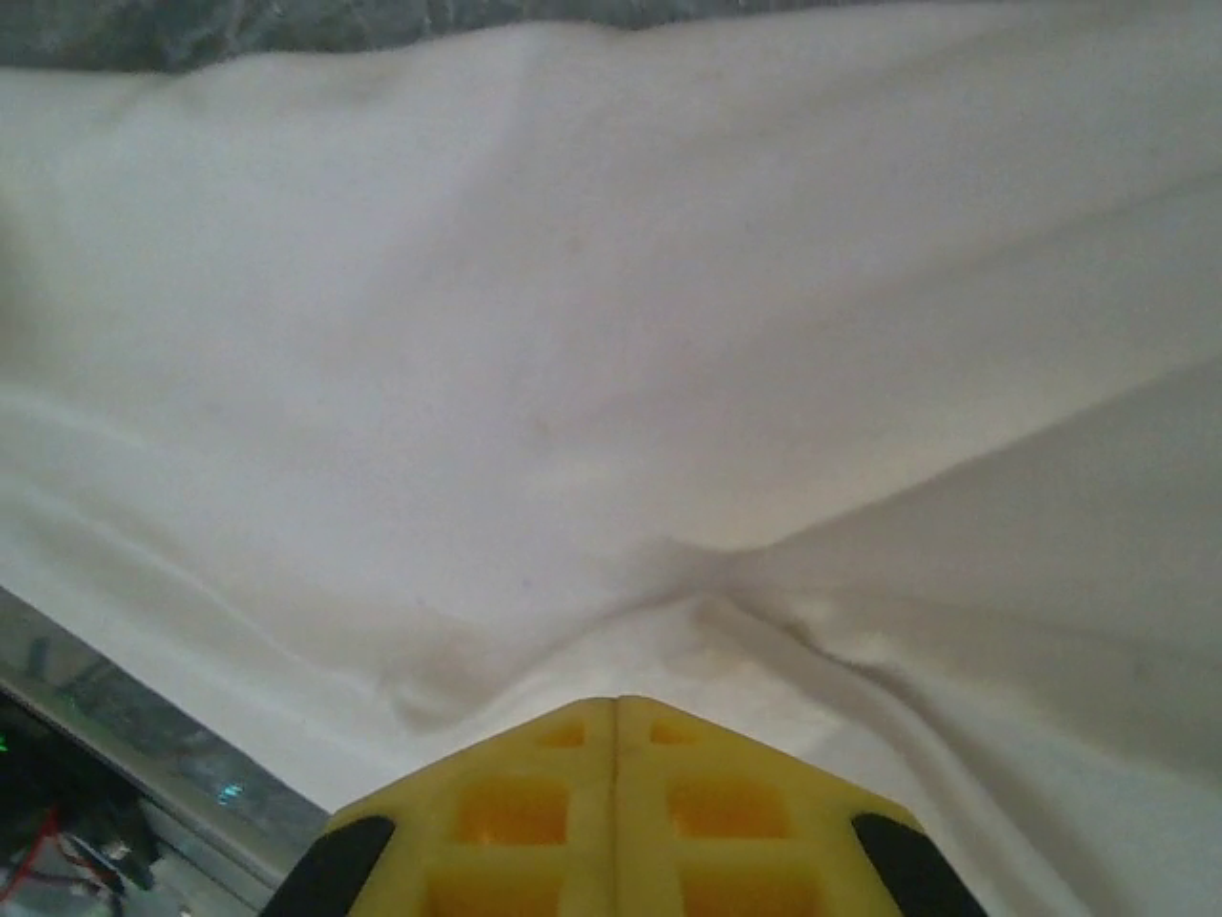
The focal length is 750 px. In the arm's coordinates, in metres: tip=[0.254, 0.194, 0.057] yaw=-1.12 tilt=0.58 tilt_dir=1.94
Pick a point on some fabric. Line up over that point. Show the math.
Fabric: at (753, 373)
Where the gripper would land: (753, 582)
Gap right in the picture ≈ -0.003 m
Gap up in the picture ≈ 0.036 m
Picture right, in the arm's axes = (cos(yaw), sin(yaw)) = (cos(-1.12), sin(-1.12)) = (0.436, -0.900)
Picture up, in the arm's axes = (-sin(yaw), cos(yaw)) = (0.900, 0.436)
Move = gap right × picture right + gap up × picture up = -0.003 × (0.436, -0.900) + 0.036 × (0.900, 0.436) = (0.031, 0.018) m
Goal = tip + move = (0.254, 0.194) + (0.031, 0.018) = (0.285, 0.212) m
Distance to move = √(0.031² + 0.018²) = 0.036 m
Lined up before the move (within 0.02 m)? 0.036 ≥ 0.02, so no
